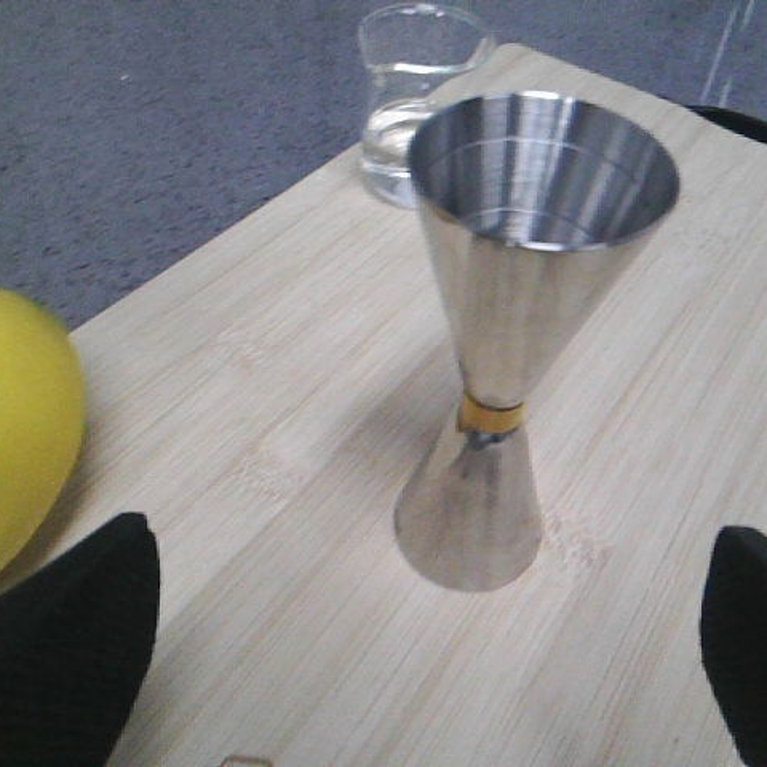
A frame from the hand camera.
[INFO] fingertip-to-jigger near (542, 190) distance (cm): 8.4
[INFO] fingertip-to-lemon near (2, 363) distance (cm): 11.8
